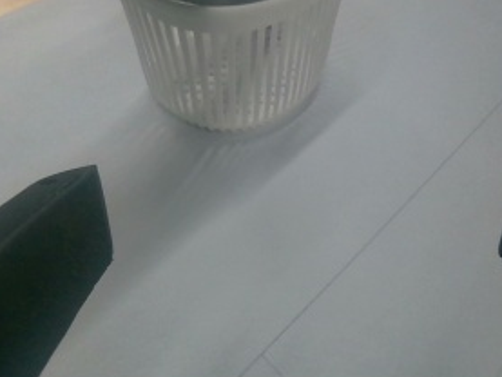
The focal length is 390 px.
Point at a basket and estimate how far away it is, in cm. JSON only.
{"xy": [234, 57], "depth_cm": 19.2}
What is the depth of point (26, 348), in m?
0.064
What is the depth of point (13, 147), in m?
0.233
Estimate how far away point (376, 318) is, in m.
0.204
